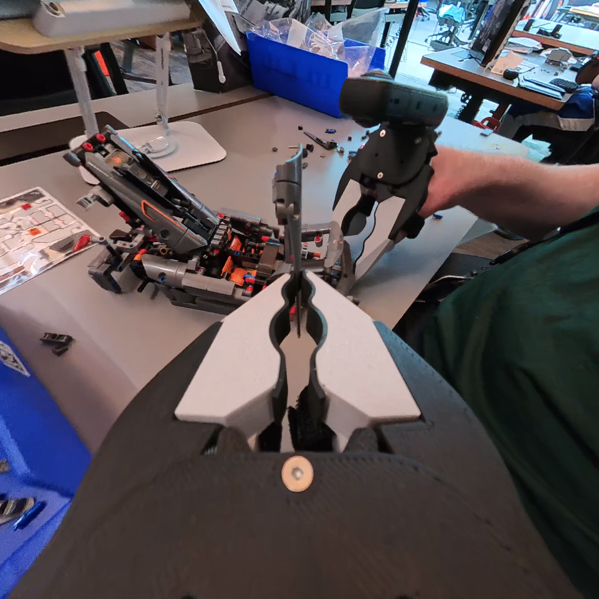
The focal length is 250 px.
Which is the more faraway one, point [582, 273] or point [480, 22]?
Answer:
point [480, 22]
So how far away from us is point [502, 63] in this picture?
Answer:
135.3 cm
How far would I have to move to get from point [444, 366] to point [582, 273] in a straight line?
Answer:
14.1 cm
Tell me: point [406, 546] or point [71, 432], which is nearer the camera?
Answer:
point [406, 546]
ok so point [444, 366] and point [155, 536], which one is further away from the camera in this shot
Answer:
point [444, 366]
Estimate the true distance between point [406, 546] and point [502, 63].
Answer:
214.3 cm
